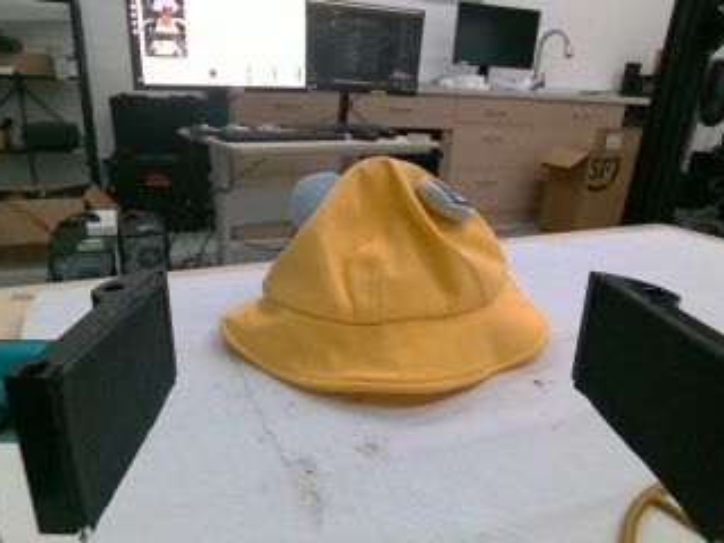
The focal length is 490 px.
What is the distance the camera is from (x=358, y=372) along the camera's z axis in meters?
0.281

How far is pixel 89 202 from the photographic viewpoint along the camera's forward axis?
2.234m

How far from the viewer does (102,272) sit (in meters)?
1.379

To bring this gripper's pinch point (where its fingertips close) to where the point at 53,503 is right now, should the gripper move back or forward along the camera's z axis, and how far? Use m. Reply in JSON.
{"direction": "back", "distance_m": 0.052}

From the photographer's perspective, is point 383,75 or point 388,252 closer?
point 388,252

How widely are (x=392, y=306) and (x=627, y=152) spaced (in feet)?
10.482

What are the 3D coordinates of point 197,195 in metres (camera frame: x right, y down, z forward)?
(-0.921, -0.425, 2.692)

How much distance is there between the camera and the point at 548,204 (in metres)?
3.255

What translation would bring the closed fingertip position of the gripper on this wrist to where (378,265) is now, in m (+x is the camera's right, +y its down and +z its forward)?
(0.009, -0.011, 0.187)

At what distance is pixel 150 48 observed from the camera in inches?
59.50

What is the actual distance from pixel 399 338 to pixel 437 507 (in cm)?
9.8

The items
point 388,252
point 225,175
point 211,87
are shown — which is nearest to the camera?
point 388,252

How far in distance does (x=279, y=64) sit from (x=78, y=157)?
1658mm

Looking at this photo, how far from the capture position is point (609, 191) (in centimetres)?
305.6

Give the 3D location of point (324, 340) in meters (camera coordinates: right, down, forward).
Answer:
(-0.023, 0.041, 0.291)

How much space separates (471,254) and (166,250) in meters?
1.488

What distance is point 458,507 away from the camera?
0.215m

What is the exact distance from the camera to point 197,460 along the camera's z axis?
0.228 meters

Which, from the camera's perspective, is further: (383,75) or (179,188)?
(179,188)

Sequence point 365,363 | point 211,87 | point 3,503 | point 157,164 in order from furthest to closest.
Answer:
point 157,164 > point 211,87 > point 365,363 > point 3,503

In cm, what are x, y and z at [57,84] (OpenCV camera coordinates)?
(-172.0, -105.7, 263.8)

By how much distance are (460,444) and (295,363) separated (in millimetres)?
104

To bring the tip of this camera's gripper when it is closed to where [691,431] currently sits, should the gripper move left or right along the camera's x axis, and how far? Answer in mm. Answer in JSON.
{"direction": "right", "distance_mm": 46}

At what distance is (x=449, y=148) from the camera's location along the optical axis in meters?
2.982

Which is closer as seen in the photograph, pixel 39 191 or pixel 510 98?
pixel 39 191

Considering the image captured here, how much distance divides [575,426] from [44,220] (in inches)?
94.49

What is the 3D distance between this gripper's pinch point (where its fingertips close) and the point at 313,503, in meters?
0.136
